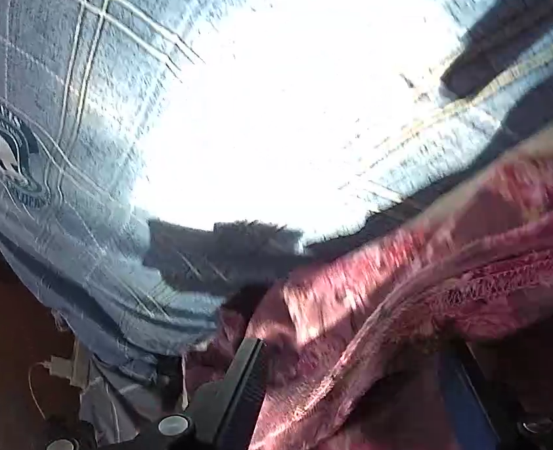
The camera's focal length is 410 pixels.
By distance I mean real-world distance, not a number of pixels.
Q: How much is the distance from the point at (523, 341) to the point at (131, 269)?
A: 0.331m.
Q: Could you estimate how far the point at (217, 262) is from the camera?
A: 0.280m.
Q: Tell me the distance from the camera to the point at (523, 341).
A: 0.102m.
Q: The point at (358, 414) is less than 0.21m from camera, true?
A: Yes.
